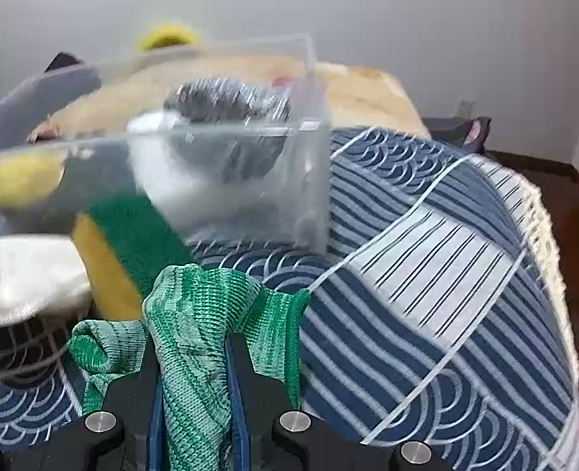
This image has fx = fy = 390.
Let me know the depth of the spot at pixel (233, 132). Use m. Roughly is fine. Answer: About 0.16 meters
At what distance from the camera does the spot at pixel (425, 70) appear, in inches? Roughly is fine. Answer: About 59 inches
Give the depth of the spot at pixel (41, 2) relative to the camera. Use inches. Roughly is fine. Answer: About 45 inches
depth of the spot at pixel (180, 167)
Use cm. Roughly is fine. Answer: About 18 centimeters
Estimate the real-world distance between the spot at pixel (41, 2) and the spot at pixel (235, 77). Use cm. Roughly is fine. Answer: About 149 centimeters
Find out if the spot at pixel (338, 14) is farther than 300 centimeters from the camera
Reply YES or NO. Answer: NO
